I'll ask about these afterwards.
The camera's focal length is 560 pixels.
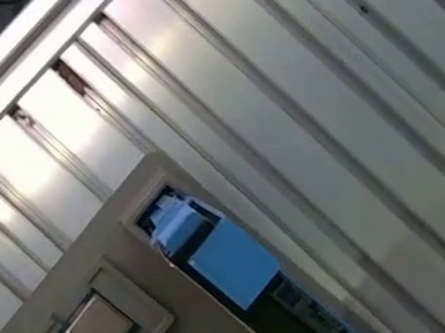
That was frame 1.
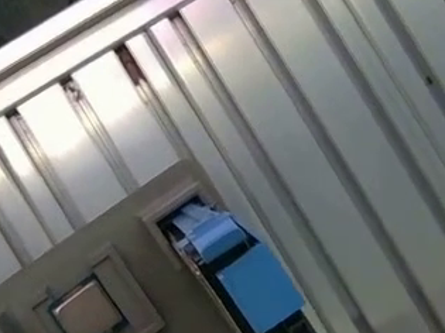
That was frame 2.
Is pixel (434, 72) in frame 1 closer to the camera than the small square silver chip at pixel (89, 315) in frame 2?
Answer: no
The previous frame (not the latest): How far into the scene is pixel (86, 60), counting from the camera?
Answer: 34.6 cm
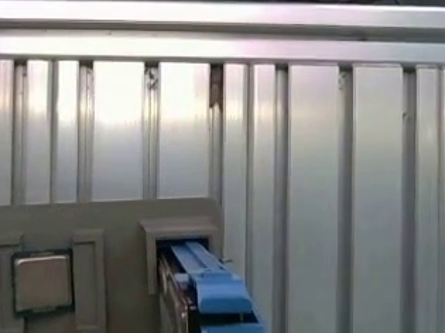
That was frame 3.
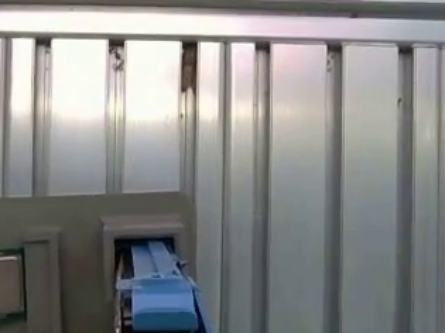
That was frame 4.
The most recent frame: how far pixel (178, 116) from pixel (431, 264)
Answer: 16.2 cm
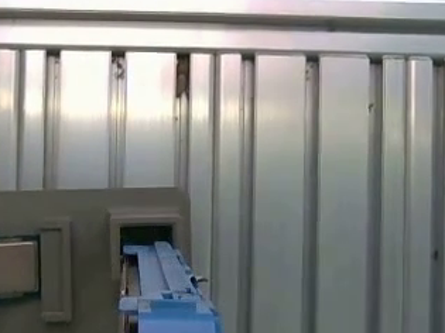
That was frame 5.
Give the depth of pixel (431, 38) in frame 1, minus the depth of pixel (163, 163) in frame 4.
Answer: 8.1 cm
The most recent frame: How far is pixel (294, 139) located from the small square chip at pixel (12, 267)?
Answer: 18.6 cm
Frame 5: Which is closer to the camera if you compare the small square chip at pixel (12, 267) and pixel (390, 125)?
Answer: the small square chip at pixel (12, 267)
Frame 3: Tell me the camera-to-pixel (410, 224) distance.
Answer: 36.9 cm
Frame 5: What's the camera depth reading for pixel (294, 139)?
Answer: 35.7 cm
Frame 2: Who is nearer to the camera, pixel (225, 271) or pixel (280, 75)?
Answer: pixel (225, 271)
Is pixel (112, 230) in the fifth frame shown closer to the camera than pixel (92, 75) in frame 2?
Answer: yes
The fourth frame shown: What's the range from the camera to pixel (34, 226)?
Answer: 28.1 cm
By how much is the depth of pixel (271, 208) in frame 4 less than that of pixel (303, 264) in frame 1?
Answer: 5.1 cm
